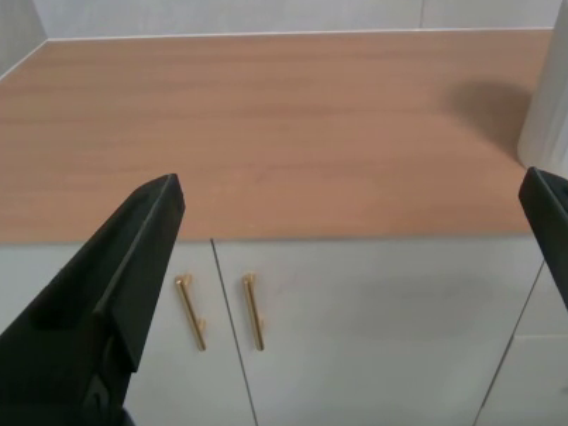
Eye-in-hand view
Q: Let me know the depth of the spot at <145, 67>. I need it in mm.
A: Looks like 866 millimeters.
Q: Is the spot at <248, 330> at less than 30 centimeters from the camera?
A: No.
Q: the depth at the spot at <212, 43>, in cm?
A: It's roughly 95.1 centimeters from the lens.
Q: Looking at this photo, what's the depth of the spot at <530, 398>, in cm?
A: Around 78.0 centimeters.
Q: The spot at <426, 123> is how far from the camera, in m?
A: The spot at <426, 123> sits about 0.643 meters away.
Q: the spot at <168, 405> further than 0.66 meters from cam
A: Yes.
